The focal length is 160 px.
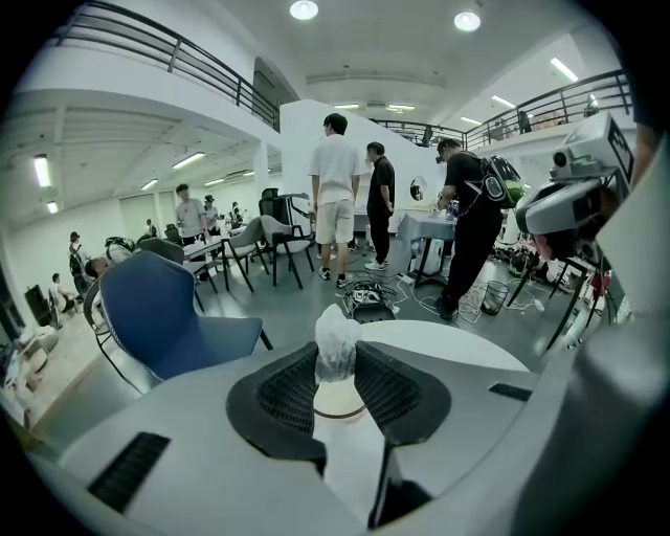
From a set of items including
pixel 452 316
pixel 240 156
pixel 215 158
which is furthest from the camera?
pixel 240 156

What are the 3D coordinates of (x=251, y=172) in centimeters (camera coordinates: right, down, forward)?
(-349.7, -386.3, 562.2)

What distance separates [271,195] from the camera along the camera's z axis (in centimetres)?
229.8

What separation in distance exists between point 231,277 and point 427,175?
200.47 inches

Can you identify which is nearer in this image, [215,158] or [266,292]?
[266,292]

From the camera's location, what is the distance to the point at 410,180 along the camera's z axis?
3690 mm

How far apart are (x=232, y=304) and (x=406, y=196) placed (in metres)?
4.44

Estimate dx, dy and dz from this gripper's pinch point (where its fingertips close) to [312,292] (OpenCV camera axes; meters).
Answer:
(-0.275, 0.276, 1.698)

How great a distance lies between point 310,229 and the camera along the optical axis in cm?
352.7

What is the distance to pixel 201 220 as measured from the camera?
2.30 meters

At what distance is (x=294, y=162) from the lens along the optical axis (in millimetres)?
3786

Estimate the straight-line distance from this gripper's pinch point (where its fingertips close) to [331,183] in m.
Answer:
1.59

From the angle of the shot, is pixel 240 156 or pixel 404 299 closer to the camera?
pixel 404 299

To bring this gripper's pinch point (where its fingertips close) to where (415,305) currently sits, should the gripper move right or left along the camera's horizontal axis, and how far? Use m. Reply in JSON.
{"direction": "right", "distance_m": 0.811}

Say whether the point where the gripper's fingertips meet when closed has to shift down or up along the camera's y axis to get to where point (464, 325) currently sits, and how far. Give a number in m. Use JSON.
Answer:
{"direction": "down", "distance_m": 0.503}

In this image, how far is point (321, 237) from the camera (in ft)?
5.68

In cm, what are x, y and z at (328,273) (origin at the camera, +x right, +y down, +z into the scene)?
(-9.5, 12.4, 206.9)

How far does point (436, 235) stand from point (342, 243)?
96.1 centimetres

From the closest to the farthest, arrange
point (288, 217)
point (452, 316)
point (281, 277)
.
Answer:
point (452, 316) < point (281, 277) < point (288, 217)

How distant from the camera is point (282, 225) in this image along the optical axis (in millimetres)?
1990

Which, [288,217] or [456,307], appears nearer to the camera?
[456,307]

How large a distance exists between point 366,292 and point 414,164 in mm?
4069

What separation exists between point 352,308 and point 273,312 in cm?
78.4

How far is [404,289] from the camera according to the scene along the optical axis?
69.43 inches

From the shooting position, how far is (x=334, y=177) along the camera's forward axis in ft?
4.66

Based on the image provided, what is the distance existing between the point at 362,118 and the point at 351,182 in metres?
3.42

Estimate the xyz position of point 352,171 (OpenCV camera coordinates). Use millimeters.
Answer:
(168, -934, 1445)
